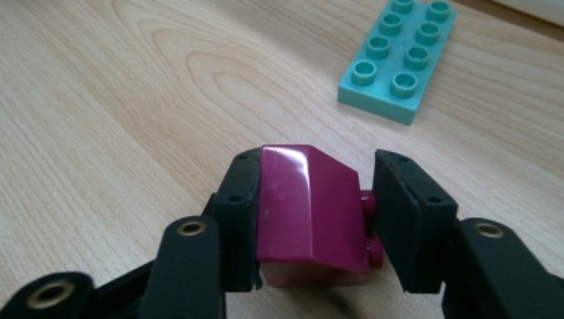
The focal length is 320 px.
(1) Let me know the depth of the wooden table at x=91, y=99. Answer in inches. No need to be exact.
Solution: around 6 in
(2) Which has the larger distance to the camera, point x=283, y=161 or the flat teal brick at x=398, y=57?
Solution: the flat teal brick at x=398, y=57
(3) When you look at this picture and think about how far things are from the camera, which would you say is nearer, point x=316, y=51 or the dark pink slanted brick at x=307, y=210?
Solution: the dark pink slanted brick at x=307, y=210
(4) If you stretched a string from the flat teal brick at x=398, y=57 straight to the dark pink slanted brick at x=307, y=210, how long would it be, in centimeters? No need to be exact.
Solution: around 9 cm
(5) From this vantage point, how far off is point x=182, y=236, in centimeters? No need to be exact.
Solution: around 7 cm
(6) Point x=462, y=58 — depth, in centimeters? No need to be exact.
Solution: around 14 cm
